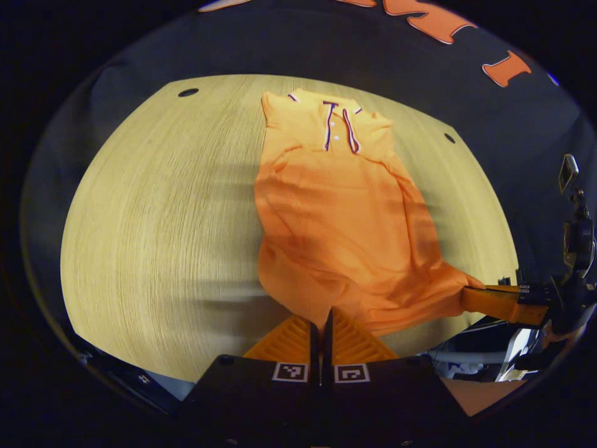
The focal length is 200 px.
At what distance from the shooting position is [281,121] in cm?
34.9

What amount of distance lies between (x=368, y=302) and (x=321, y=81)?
68.0 cm

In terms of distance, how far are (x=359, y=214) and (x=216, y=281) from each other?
22.1 cm

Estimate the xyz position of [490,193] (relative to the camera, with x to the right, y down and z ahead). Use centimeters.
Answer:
(62.2, -12.5, 41.8)

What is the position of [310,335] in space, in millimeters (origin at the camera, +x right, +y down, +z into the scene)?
(5, 77, 103)

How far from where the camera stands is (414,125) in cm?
47.3

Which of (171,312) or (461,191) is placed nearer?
(171,312)

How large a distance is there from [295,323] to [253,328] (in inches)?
4.40

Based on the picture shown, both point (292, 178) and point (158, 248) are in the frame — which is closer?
point (158, 248)

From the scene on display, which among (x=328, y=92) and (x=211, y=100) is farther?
(x=328, y=92)

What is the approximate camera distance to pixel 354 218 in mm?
279

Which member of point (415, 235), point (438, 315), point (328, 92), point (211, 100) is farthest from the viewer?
point (328, 92)

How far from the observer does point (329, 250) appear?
0.248 m

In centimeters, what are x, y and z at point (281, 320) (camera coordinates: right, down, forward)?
(-2.3, 12.7, 20.8)

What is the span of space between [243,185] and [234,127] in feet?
0.529

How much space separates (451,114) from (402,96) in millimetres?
258

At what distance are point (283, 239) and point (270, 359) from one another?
17.7cm

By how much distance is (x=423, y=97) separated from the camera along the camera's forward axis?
0.465 meters

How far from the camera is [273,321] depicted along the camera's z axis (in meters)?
0.206

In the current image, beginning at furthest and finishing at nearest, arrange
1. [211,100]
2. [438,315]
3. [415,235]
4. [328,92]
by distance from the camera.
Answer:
[328,92] → [211,100] → [415,235] → [438,315]

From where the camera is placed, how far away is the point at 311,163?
31.3 centimetres

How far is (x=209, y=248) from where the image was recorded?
0.757ft

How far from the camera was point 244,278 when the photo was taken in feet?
0.734
